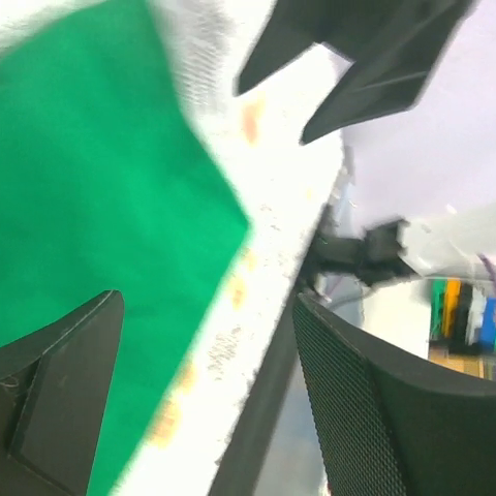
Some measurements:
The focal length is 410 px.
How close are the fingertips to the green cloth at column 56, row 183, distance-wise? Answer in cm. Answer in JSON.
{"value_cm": 8.3}

